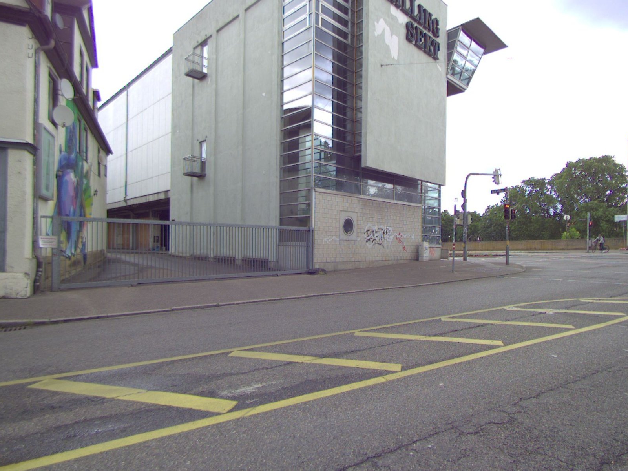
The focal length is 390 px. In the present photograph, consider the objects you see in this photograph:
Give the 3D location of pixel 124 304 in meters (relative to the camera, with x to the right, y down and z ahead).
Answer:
(-4.31, 1.51, 8.79)

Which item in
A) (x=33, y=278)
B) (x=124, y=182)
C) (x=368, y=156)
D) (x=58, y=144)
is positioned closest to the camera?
(x=33, y=278)

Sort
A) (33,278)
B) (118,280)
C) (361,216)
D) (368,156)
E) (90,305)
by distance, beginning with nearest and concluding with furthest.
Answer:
(90,305)
(33,278)
(118,280)
(368,156)
(361,216)

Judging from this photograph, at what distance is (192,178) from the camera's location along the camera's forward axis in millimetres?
25297

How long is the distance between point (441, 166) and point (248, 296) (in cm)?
1780

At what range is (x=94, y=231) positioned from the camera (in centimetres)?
2067

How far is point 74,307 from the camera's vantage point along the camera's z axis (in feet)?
27.4

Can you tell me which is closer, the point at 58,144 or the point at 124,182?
the point at 58,144

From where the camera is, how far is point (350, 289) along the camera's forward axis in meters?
11.9

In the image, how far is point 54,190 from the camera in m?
12.5

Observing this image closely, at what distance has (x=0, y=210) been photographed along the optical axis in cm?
931

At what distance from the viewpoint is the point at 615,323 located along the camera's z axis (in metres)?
6.67

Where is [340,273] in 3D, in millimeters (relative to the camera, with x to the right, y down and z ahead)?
(1084, 1496, 15789)

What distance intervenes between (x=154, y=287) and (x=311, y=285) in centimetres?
474

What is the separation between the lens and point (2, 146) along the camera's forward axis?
932cm

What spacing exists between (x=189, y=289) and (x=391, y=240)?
45.4 ft

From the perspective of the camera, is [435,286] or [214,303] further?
[435,286]

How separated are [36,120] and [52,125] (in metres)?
2.23

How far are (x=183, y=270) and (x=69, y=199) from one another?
16.0ft

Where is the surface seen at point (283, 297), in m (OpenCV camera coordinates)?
(-0.80, 1.56, 10.07)

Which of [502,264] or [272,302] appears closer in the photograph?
[272,302]

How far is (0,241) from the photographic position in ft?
30.6

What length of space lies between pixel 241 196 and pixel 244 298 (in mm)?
12174
